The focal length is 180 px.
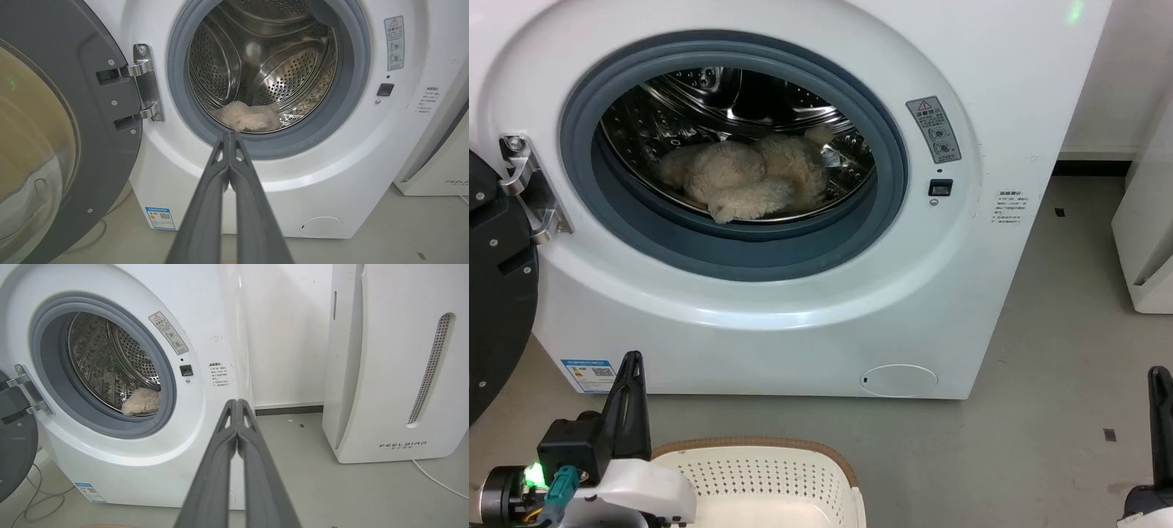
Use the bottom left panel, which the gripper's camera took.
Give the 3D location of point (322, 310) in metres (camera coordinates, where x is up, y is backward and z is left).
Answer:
(0.343, -0.713, -0.358)

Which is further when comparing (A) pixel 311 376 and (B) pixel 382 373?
(A) pixel 311 376

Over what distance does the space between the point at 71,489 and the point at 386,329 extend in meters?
1.235

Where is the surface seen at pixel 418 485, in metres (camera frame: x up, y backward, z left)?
(-0.287, -0.542, -0.589)

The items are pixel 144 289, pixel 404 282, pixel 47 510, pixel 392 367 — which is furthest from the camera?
pixel 47 510

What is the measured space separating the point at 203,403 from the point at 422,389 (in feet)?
1.940

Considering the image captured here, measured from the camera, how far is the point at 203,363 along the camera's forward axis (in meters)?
0.326

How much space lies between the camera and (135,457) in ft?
1.643

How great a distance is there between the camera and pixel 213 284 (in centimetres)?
26.6

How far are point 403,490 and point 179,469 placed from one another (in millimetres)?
690

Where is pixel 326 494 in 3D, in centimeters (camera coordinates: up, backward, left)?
(-32.2, -57.5, -29.9)

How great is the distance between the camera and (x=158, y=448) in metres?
0.477

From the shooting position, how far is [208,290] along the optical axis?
0.270 metres

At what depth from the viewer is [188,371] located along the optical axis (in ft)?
1.174

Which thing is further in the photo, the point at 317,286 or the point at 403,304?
the point at 317,286

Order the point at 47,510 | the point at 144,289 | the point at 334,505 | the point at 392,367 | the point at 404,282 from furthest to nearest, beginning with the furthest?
the point at 47,510, the point at 334,505, the point at 392,367, the point at 404,282, the point at 144,289

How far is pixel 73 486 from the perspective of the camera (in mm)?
748

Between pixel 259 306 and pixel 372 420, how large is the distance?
1.890 feet

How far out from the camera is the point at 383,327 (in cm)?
41.2

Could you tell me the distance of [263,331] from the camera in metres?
0.780

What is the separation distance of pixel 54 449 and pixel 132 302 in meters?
0.514

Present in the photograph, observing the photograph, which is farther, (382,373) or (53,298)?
(382,373)

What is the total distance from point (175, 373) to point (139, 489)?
420 millimetres
